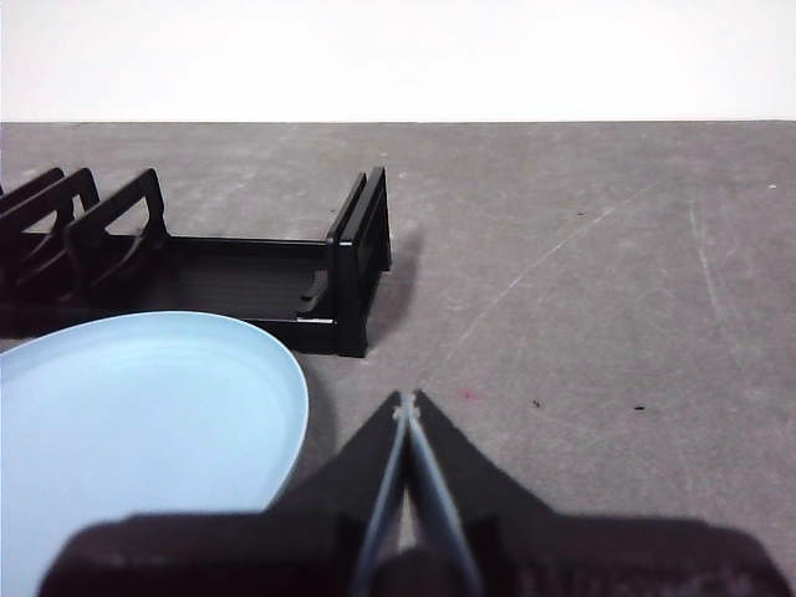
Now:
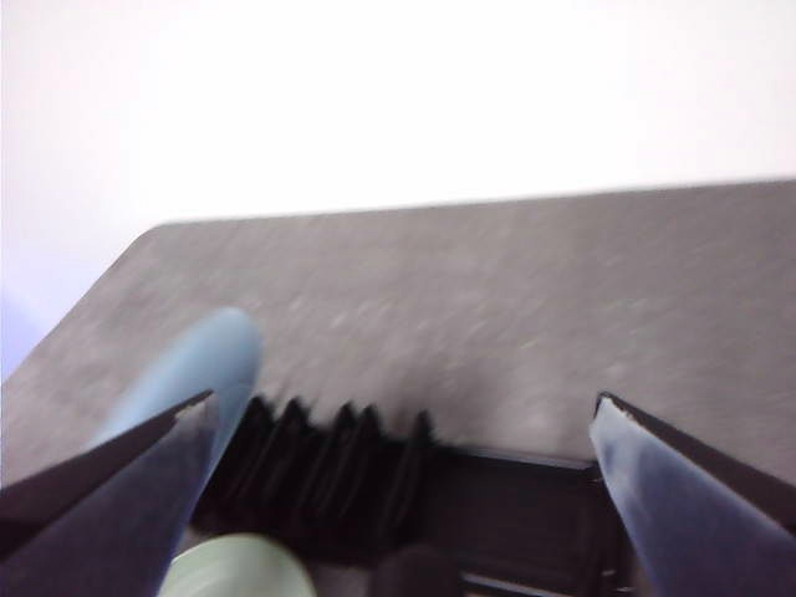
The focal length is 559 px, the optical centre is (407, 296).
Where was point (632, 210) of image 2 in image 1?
[406, 131]
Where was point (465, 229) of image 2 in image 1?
[247, 134]
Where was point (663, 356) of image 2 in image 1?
[419, 199]
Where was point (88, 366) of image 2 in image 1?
out of view
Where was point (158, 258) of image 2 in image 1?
out of view
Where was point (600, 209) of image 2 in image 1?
[378, 130]
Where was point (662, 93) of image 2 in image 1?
[433, 24]
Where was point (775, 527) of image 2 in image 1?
on the gripper
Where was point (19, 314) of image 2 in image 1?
out of view
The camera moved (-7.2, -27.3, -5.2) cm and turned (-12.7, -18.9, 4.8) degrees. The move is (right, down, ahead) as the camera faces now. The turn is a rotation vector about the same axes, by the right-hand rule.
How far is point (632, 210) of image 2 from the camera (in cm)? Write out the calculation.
Same point in image 1: (406, 131)
Lens distortion: small
Without the rotation = (406, 131) rotated by (12.7, 18.9, -4.8) degrees = (585, -38)
Shift in y = -38 - 210 = -248 px
Pixels from centre = -38 - 296 = -334 px
Depth = (focal length * move down - pixels from centre * move ahead) / shift = (559 * (-27.3) - (-334) * (-5.2)) / (-248) = (-15260.7 - 1736.8) / (-248) = -16997.5 / (-248) = 68.5 cm
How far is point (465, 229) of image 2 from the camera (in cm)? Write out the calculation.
Same point in image 1: (247, 134)
Lens distortion: small
Without the rotation = (247, 134) rotated by (12.7, 18.9, -4.8) degrees = (412, 5)
Shift in y = 5 - 229 = -224 px
Pixels from centre = 5 - 296 = -291 px
Depth = (focal length * move down - pixels from centre * move ahead) / shift = (559 * (-27.3) - (-291) * (-5.2)) / (-224) = (-15260.7 - 1513.2) / (-224) = -16773.9 / (-224) = 74.9 cm
